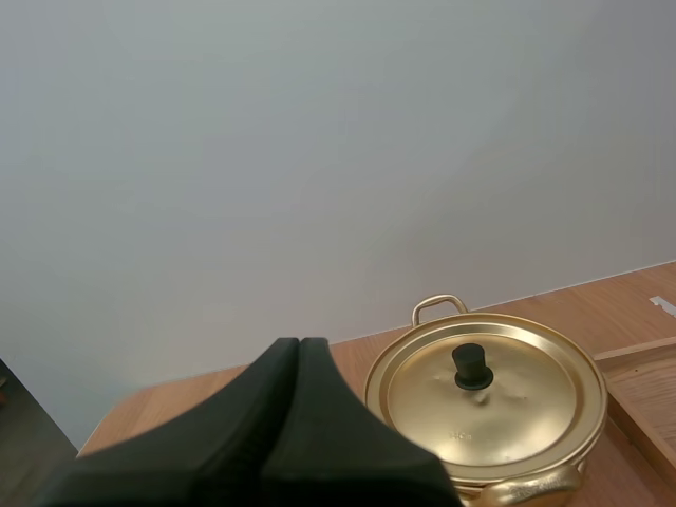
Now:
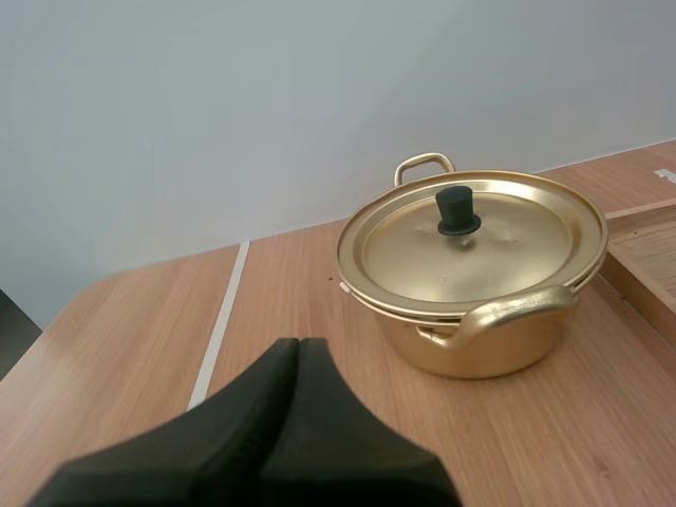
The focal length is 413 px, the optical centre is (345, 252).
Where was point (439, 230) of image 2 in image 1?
[456, 383]
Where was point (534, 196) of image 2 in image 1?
[541, 345]
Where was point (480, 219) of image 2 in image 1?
[492, 372]
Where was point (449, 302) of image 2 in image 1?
[469, 465]
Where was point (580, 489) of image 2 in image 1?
out of view
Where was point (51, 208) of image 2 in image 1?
[94, 329]
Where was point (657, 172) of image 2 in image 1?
[652, 300]
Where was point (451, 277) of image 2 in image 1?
[470, 435]
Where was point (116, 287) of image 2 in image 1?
[148, 403]
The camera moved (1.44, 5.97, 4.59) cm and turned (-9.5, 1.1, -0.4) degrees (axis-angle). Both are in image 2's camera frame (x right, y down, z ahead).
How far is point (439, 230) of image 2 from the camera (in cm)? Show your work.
In image 1: (456, 383)
Lens distortion: small
With the camera's turn undone = (456, 383) rotated by (9.5, -1.1, 0.4) degrees = (443, 311)
Parallax in y = 311 - 230 = 81 px
Pixels from centre = 311 - 252 = 59 px
Depth = (focal length * move down - pixels from centre * move ahead) / parallax = (413 * 5.97 - 59 * 4.59) / 81 = (2465.61 - 270.81) / 81 = 2194.8 / 81 = 27.1 cm
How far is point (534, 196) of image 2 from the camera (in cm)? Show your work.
In image 1: (541, 345)
Lens distortion: small
With the camera's turn undone = (541, 345) rotated by (9.5, -1.1, 0.4) degrees = (527, 276)
Parallax in y = 276 - 196 = 80 px
Pixels from centre = 276 - 252 = 24 px
Depth = (focal length * move down - pixels from centre * move ahead) / parallax = (413 * 5.97 - 24 * 4.59) / 80 = (2465.61 - 110.16) / 80 = 2355.45 / 80 = 29.4 cm
